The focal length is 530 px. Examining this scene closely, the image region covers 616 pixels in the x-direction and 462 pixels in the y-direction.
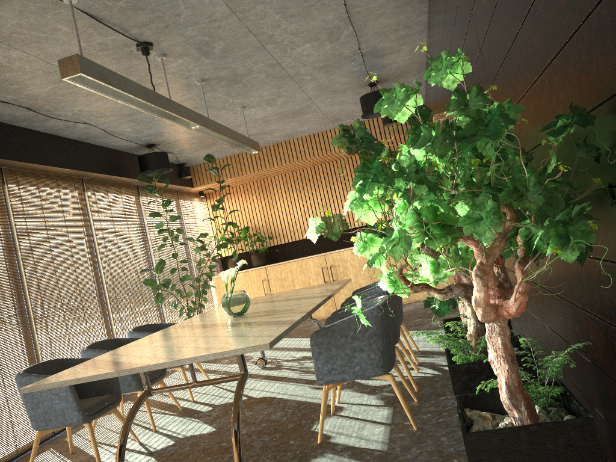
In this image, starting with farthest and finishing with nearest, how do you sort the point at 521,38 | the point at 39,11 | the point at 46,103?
1. the point at 46,103
2. the point at 39,11
3. the point at 521,38

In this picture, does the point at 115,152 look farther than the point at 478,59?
Yes

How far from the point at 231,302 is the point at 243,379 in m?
1.36

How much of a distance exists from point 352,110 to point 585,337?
713cm

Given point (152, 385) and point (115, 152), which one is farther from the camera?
point (115, 152)

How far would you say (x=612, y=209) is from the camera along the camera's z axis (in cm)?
149

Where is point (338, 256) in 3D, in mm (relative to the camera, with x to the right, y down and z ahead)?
(594, 500, 10424)

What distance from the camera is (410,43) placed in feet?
20.1

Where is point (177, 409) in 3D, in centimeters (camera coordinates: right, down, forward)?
(-145, 199, 592)

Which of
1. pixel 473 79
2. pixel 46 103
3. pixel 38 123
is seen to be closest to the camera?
pixel 473 79

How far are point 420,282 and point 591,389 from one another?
0.81 meters

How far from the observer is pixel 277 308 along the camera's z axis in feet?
17.1

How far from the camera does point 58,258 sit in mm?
6582

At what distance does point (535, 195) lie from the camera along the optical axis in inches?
48.0

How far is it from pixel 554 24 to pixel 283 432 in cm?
373

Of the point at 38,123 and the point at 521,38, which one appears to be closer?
the point at 521,38

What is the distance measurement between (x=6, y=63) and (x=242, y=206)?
7127 mm

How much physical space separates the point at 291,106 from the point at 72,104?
3051 mm

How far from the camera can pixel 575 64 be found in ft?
5.00

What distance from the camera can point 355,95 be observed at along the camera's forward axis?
791 cm

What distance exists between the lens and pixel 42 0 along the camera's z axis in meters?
3.66

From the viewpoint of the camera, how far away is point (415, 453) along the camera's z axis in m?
3.45

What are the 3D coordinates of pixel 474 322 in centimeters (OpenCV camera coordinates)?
(68, 38, 219)
